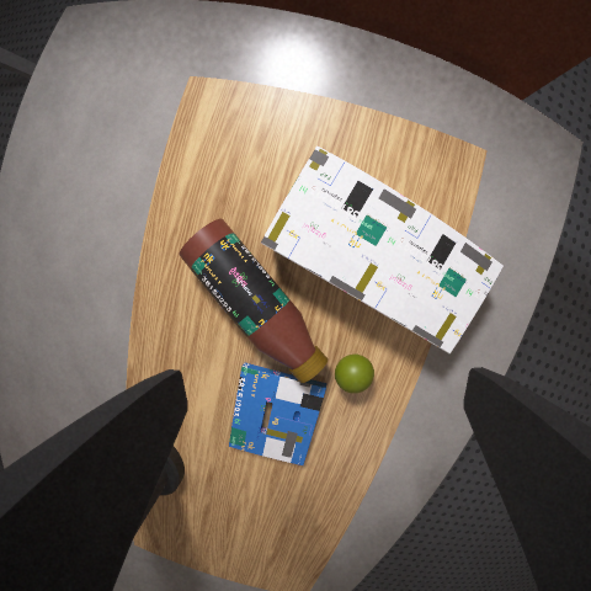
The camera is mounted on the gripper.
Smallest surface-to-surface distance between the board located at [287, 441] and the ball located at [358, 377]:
0.013 metres
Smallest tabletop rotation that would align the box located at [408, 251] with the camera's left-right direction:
29 degrees
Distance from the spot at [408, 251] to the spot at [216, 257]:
0.135 metres
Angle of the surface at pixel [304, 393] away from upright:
90 degrees
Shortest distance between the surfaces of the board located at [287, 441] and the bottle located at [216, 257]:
0.010 metres
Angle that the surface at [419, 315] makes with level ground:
0 degrees
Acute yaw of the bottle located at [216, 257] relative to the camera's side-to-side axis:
50 degrees
